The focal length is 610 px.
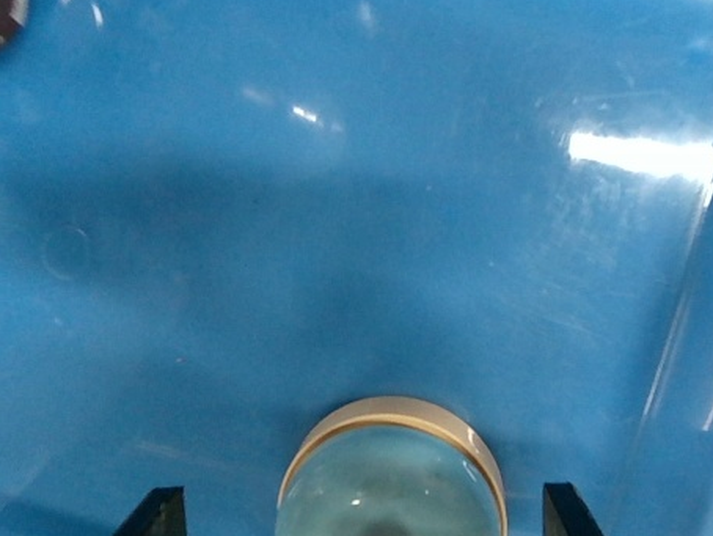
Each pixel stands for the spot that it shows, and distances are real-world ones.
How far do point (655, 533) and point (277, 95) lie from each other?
0.153 m

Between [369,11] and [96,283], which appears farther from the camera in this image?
[96,283]

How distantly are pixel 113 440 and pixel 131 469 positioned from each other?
0.034 feet

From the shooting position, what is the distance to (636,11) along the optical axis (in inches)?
5.87

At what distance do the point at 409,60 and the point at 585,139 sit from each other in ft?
0.167

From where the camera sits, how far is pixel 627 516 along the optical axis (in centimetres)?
16.1

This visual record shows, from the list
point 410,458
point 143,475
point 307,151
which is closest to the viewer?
point 410,458

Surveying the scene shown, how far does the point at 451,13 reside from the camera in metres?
0.158

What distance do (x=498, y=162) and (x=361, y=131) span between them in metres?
0.038

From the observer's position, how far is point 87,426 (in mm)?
194

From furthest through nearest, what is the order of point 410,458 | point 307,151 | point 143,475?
point 143,475 → point 307,151 → point 410,458

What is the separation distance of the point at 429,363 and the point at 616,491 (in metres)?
0.064

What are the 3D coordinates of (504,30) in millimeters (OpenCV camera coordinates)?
(39, -62, 156)

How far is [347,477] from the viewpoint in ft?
0.483

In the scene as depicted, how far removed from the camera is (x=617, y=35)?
15.1cm

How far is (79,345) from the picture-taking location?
19.0 cm

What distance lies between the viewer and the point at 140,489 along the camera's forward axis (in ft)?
0.634

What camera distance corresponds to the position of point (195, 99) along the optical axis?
17.3cm

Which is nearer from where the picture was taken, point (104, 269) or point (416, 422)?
point (416, 422)

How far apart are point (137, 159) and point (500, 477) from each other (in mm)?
137

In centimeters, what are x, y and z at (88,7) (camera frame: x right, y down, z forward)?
(-7.4, -7.3, 17.6)

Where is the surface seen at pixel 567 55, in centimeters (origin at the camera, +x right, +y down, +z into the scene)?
(5.5, -5.5, 15.4)

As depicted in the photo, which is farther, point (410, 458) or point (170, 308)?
point (170, 308)
